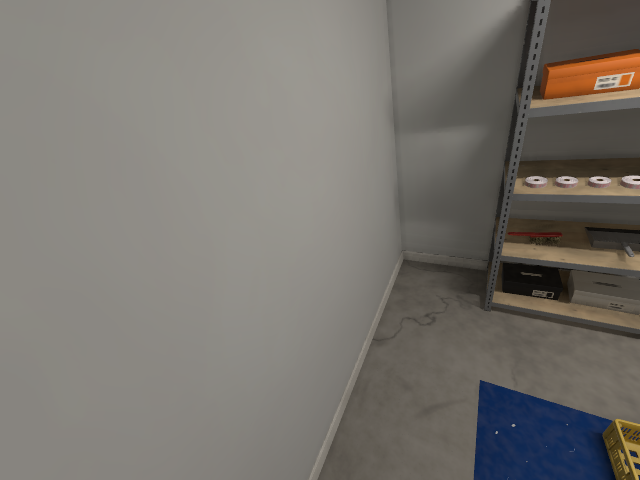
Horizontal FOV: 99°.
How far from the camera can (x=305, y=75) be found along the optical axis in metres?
0.983

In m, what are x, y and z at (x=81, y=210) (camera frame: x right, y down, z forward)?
(-0.407, -0.050, 0.469)

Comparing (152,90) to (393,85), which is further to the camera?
(393,85)

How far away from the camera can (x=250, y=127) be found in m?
0.782

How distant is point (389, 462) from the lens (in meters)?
1.408

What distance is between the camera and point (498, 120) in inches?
65.83

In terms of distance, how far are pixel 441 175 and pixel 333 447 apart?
74.21 inches

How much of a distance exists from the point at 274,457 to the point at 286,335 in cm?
48.4

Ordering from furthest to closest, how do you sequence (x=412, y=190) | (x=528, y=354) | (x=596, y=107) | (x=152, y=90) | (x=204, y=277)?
(x=412, y=190) > (x=528, y=354) > (x=596, y=107) > (x=204, y=277) > (x=152, y=90)

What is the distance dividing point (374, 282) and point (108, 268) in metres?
1.660

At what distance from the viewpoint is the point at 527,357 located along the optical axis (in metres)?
1.675

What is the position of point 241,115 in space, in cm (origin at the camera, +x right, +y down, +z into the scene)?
(-21.4, -34.0, 74.9)

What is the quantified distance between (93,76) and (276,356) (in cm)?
91.9

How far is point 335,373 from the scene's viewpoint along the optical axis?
1.510m

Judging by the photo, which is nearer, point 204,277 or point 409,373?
point 204,277

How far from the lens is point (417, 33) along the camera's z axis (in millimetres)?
1605

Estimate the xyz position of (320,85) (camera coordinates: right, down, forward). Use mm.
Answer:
(2, -605, 1075)

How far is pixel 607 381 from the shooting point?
4.882 ft

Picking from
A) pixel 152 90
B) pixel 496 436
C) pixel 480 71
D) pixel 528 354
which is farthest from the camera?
pixel 528 354

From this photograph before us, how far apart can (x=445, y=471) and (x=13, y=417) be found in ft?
5.418

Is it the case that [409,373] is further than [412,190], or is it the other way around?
[412,190]

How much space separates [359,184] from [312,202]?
1.655 feet

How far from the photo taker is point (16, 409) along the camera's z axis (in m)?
0.425
